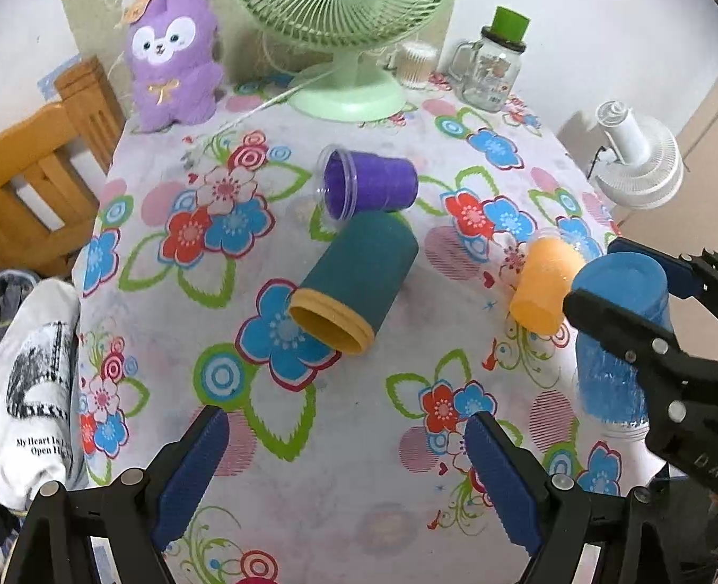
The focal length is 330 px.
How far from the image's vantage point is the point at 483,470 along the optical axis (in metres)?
0.09

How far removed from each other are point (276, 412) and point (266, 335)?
6.3 centimetres

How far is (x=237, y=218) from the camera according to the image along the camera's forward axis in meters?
0.31

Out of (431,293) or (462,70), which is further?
(462,70)

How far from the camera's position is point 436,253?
309mm

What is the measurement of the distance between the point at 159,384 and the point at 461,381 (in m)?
0.26

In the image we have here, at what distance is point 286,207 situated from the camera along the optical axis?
0.32 m

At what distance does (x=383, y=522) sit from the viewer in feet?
0.66

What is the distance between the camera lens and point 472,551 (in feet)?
0.63

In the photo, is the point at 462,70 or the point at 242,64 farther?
the point at 462,70

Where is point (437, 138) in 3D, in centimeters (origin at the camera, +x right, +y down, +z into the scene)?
(10.5, -20.7, 39.4)

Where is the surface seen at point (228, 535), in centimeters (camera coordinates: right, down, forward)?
(-9.9, 18.5, 18.3)

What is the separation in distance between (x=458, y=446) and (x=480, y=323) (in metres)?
0.11

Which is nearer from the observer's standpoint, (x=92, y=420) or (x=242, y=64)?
(x=92, y=420)

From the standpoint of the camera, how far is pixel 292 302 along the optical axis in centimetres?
22.5

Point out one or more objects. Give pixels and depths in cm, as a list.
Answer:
- floral tablecloth (342, 534): 19.5 cm

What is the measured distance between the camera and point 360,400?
243 millimetres

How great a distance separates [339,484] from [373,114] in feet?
1.40
